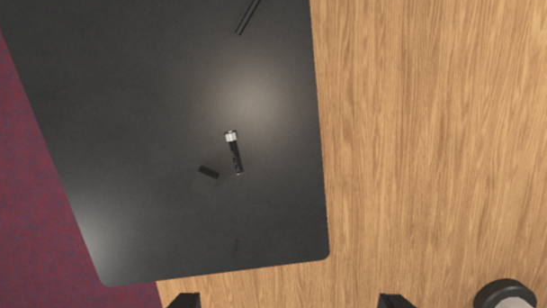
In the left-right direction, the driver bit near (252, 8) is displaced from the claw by 2 cm to the left.
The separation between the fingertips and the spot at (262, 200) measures 33 cm.
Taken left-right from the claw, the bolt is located 5 cm to the left.
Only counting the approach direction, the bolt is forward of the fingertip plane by 30 cm.
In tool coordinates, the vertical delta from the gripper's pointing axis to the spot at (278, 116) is 1 cm up.
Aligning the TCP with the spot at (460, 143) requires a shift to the right.
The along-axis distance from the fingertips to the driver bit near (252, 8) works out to 32 cm.
